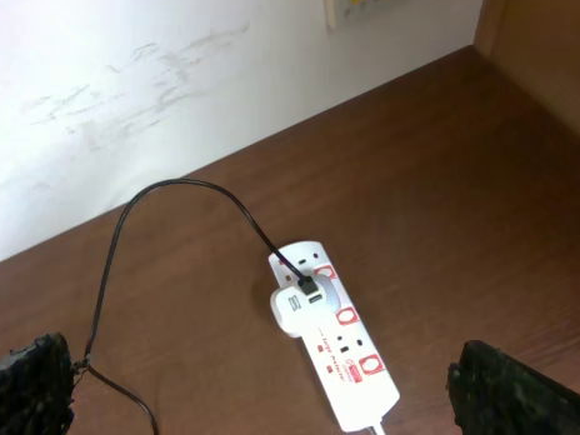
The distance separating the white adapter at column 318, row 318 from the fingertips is 13 inches.
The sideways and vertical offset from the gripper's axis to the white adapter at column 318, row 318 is 2 inches right and 8 inches down.
